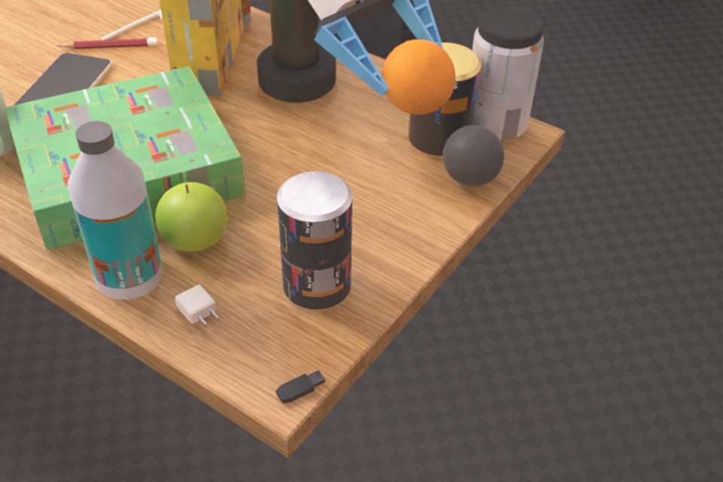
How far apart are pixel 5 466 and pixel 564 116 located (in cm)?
173.9

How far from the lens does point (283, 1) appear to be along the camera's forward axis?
38.23 inches

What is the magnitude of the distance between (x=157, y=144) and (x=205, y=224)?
0.434ft

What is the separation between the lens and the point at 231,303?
80.8cm

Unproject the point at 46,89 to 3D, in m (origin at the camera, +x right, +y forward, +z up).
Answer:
(-0.387, 1.041, 0.185)

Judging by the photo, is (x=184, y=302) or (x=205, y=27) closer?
(x=184, y=302)

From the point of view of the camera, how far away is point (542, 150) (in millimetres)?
987

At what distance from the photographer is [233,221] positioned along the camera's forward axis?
2.920 feet

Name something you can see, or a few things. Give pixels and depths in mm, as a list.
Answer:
- plug [196,305]: 785 mm
- pencil [111,44]: 1122 mm

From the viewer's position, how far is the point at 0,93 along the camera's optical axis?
93.3cm

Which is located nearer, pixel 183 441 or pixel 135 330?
pixel 135 330

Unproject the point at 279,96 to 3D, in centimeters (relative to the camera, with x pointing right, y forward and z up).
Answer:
(-10.0, 103.9, 17.7)

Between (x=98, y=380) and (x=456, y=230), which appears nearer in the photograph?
(x=456, y=230)

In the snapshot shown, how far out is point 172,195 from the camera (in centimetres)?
82.3

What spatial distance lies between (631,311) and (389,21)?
3.510 ft

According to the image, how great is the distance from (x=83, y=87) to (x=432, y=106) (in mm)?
515

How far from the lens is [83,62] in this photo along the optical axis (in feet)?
3.563

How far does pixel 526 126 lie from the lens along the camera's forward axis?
3.273 ft
